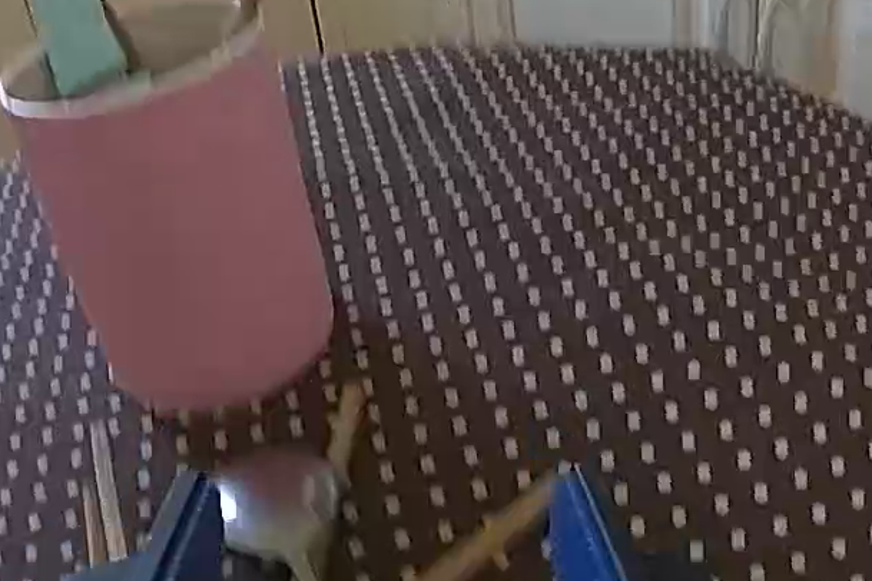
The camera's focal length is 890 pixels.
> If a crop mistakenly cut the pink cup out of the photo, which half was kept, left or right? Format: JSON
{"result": "right"}
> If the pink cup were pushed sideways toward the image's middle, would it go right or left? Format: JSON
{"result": "right"}
